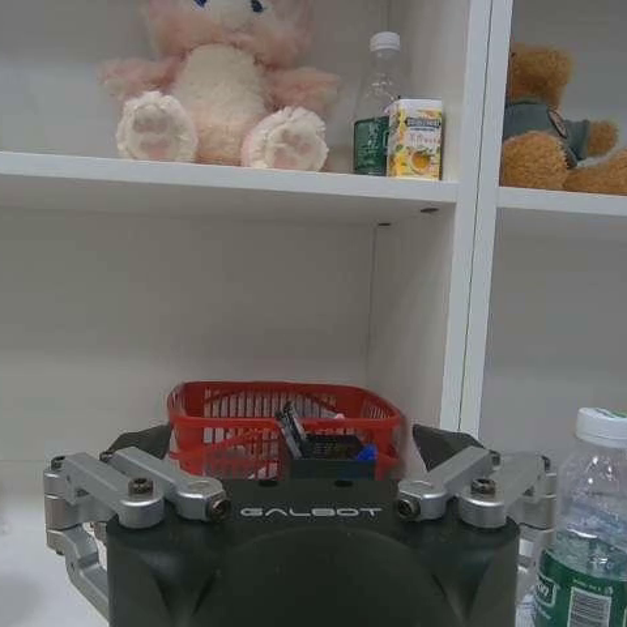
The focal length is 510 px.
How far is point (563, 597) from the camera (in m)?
0.323
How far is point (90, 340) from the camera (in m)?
0.664
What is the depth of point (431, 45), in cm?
51.4
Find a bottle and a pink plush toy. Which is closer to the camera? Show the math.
Bottle: pixel (592, 564), depth ≈ 31.4 cm
Pink plush toy: pixel (226, 98), depth ≈ 51.4 cm
Depths: 31.4 < 51.4
Answer: bottle
